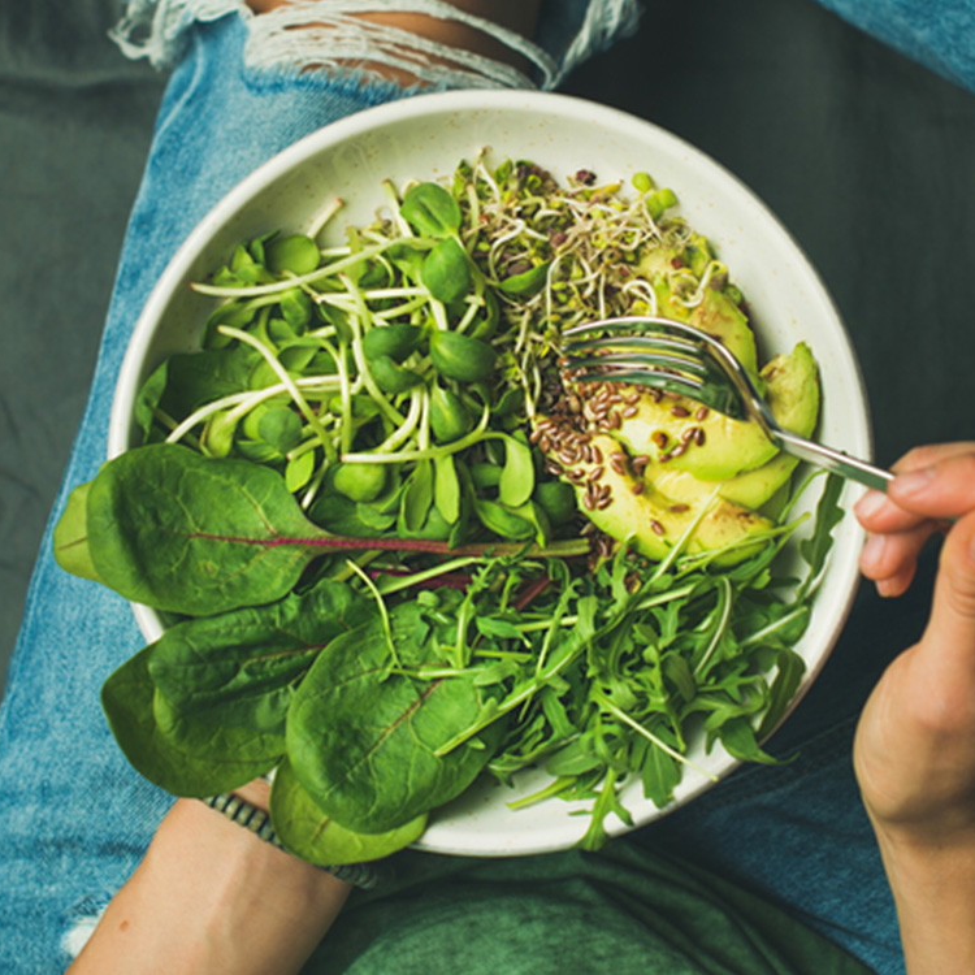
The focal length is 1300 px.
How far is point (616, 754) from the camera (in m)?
0.286
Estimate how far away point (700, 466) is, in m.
0.288
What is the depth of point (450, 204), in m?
0.299
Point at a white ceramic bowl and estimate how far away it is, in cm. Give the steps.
Location: (558, 151)
Opposite edges: (371, 109), (804, 689)
Size in pixels = sqrt((804 - 371)**2 + (689 - 109)**2) = 724 px
True size ~ 16.7 cm
Distance = focal length * true size / size in pixels = 1300 * 16.7 / 724 = 30.0 cm
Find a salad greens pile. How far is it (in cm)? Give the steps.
Location: (447, 521)
Opposite edges: (108, 679), (810, 393)
Size in pixels = sqrt((810 - 108)**2 + (679 - 393)**2) = 758 px
True size ~ 17.1 cm
Distance = focal length * true size / size in pixels = 1300 * 17.1 / 758 = 29.3 cm
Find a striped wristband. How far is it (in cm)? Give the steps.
Location: (268, 833)
Opposite edges: (209, 796), (373, 885)
Size in pixels = sqrt((373 - 209)**2 + (885 - 796)**2) = 187 px
True size ~ 4.8 cm
Distance = focal length * true size / size in pixels = 1300 * 4.8 / 187 = 33.4 cm
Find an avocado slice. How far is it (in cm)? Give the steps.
Location: (658, 510)
Opposite edges: (558, 459), (753, 549)
Size in pixels = sqrt((753 - 558)**2 + (549 - 459)**2) = 215 px
True size ~ 4.7 cm
Distance = focal length * true size / size in pixels = 1300 * 4.7 / 215 = 28.4 cm
